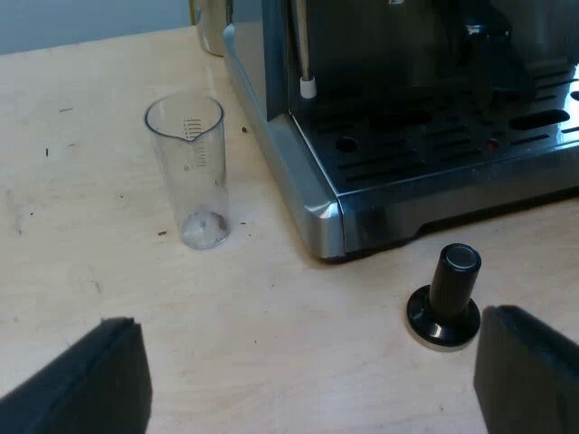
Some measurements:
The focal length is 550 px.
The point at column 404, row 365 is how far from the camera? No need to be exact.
From where the picture was taken, the point at column 404, row 365 is about 362 mm away.
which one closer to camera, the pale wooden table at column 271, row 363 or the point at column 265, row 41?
Of the pale wooden table at column 271, row 363 and the point at column 265, row 41, nearest the camera position is the pale wooden table at column 271, row 363.
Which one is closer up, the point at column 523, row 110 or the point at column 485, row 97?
Measured from the camera, the closer of the point at column 523, row 110 and the point at column 485, row 97 is the point at column 485, row 97.
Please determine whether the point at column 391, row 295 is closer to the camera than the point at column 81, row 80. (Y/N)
Y
